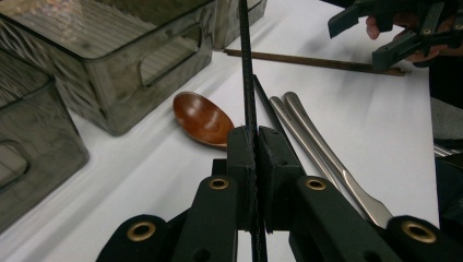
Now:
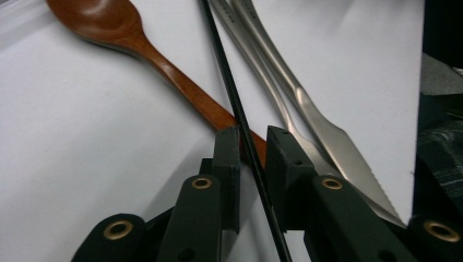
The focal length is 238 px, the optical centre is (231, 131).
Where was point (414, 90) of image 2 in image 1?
[431, 164]
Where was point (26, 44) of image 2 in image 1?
[165, 146]
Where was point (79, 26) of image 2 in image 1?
[199, 134]
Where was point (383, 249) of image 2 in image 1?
on the gripper
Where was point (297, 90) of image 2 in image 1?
[343, 171]
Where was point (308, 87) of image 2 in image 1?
[350, 167]
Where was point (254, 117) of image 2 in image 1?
hidden
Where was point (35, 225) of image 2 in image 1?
out of view
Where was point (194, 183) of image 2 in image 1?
on the gripper
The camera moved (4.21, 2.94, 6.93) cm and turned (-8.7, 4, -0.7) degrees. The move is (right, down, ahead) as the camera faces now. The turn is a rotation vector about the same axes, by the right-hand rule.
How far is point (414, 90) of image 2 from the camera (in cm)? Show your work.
Same point in image 1: (431, 164)
Lens distortion: small
Corrected for the turn = (431, 164) rotated by (8.7, -4, 0.7) degrees = (402, 129)
Parallax in y = 129 - 90 = 39 px
Pixels from centre = 129 - 131 = -2 px
Depth = (focal length × move down - pixels from centre × move ahead) / parallax = (238 × 2.94 - (-2) × 6.93) / 39 = (699.72 - (-13.86)) / 39 = 713.58 / 39 = 18.3 cm
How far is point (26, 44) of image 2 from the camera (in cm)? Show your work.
Same point in image 1: (165, 146)
Lens distortion: small
Corrected for the turn = (165, 146) rotated by (8.7, -4, 0.7) degrees = (147, 109)
Parallax in x = 147 - 26 = 121 px
Pixels from centre = 147 - 231 = -84 px
Depth = (focal length × move right - pixels from centre × move ahead) / parallax = (238 × 4.21 - (-84) × 6.93) / 121 = (1001.98 - (-582.12)) / 121 = 1584.1 / 121 = 13.1 cm
